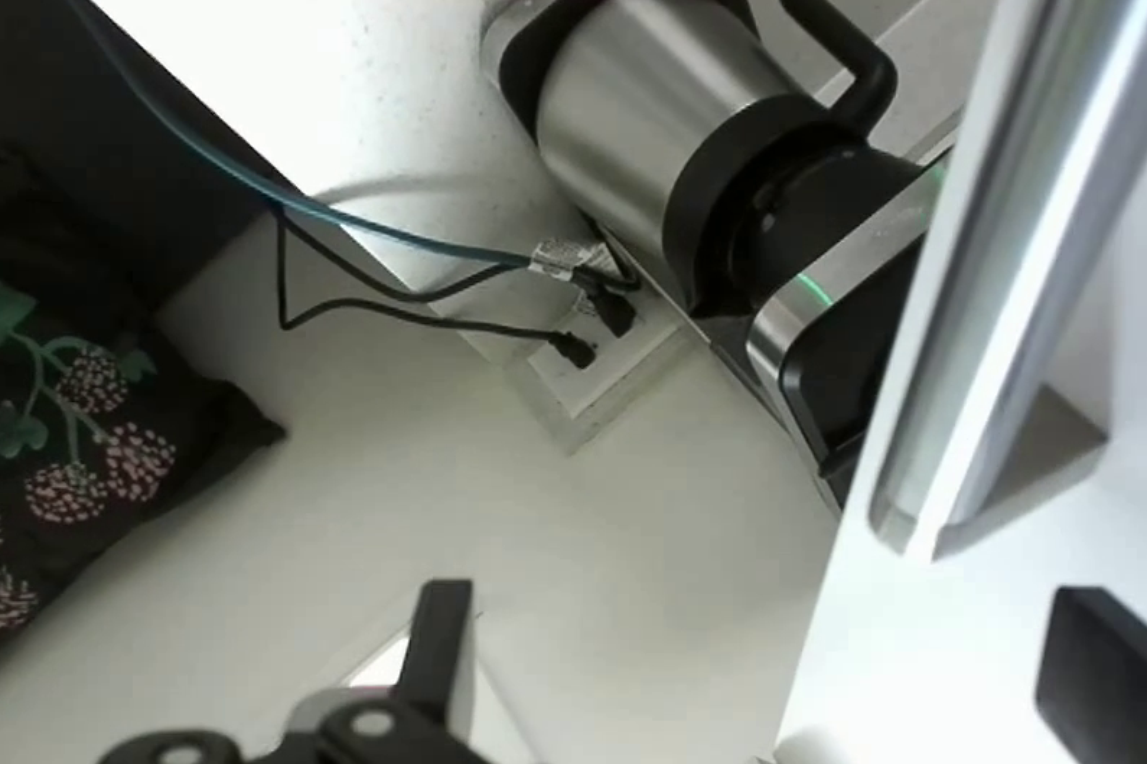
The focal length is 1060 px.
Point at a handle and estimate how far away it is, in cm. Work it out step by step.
Location: (1038, 255)
Edge pixels: (935, 210), (1088, 280)
Apparent size = sqrt((1088 - 935)**2 + (280 - 210)**2) = 168 px
Real size ~ 2.0 cm
Depth = focal length * real size / apparent size = 1060 * 2.0 / 168 = 12.6 cm
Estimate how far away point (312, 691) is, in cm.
90.8
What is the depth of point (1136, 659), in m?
0.133
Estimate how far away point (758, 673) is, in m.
0.753
